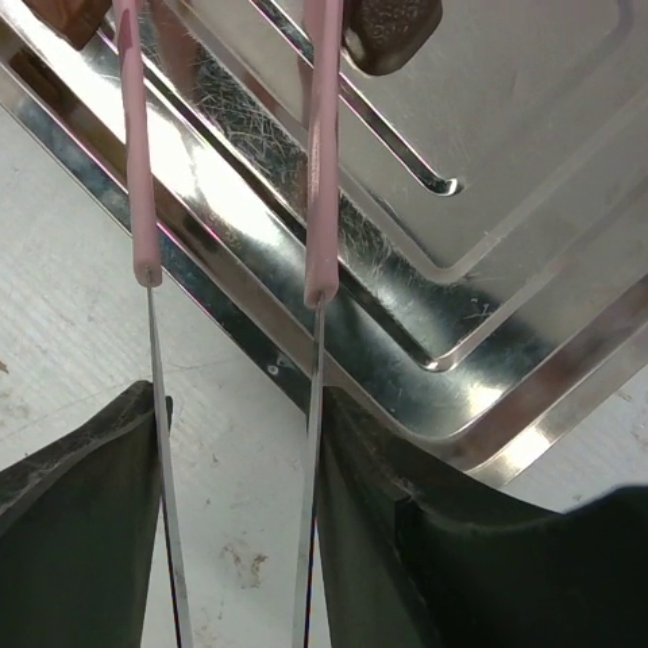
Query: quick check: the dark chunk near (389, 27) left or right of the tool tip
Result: right
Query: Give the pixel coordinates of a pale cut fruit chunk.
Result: no pale cut fruit chunk in this image
